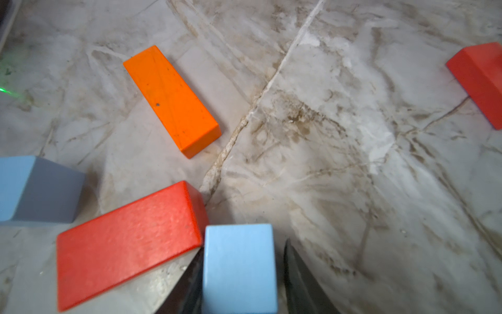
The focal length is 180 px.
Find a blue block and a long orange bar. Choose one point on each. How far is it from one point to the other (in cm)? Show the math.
Blue block: pixel (239, 281), depth: about 6.9 cm
Long orange bar: pixel (189, 122), depth: about 11.3 cm
Gap across the image: about 7.5 cm
Depth gap = 11.3 - 6.9 = 4.4 cm
Straight-line distance = sqrt(gap across the image^2 + depth gap^2) = sqrt(7.5^2 + 4.4^2) = 8.7 cm
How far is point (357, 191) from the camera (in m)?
0.110
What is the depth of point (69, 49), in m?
0.160
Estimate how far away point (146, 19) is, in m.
0.173
